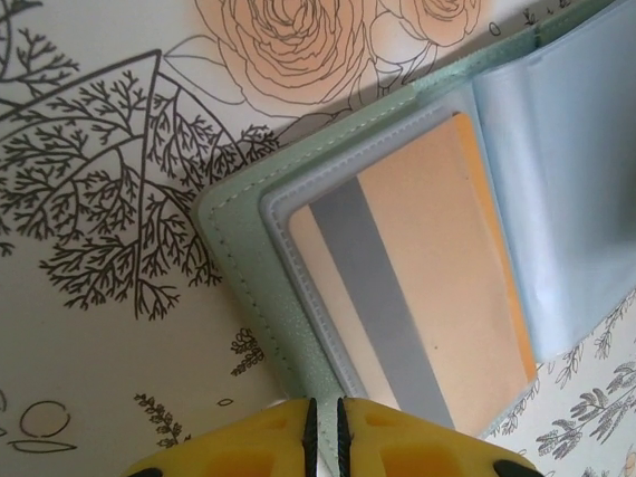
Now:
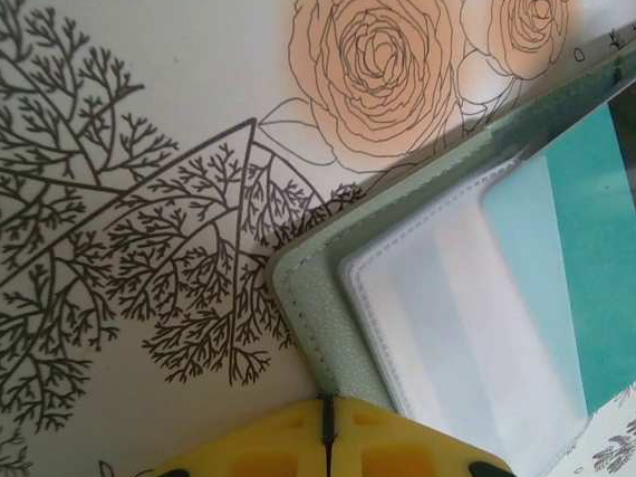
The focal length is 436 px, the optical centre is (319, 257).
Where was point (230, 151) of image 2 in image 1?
[134, 79]
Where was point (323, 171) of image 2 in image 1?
[232, 110]
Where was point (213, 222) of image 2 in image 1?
[117, 148]
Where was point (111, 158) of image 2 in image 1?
[6, 70]
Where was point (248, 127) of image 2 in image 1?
[153, 58]
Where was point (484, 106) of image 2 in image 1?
[400, 66]
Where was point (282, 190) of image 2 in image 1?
[190, 124]
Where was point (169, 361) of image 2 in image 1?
[68, 285]
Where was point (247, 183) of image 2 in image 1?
[152, 113]
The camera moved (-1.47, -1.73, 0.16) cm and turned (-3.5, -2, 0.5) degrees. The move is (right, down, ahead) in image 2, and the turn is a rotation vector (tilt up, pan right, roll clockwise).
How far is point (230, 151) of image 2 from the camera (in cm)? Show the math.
In image 1: (134, 79)
Lens distortion: small
Corrected for the turn = (134, 79) rotated by (3.5, 2, -0.5) degrees = (145, 52)
Parallax in y = 52 - 151 = -99 px
Pixels from centre = 52 - 257 = -205 px
Depth = (focal length · move down - pixels from centre · move ahead) / parallax = (436 · (-1.73) - (-205) · 0.16) / (-99) = (-754.28 - (-32.8)) / (-99) = -721.48 / (-99) = 7.3 cm
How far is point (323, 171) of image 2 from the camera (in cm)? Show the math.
In image 1: (232, 110)
Lens distortion: small
Corrected for the turn = (232, 110) rotated by (3.5, 2, -0.5) degrees = (245, 81)
Parallax in y = 81 - 171 = -90 px
Pixels from centre = 81 - 257 = -176 px
Depth = (focal length · move down - pixels from centre · move ahead) / parallax = (436 · (-1.73) - (-176) · 0.16) / (-90) = (-754.28 - (-28.16)) / (-90) = -726.12 / (-90) = 8.1 cm
